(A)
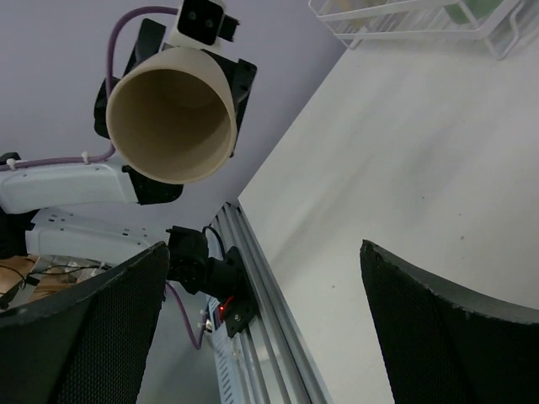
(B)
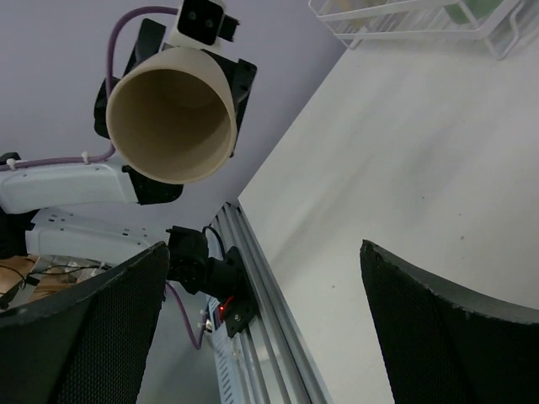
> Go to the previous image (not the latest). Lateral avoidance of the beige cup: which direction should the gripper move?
right
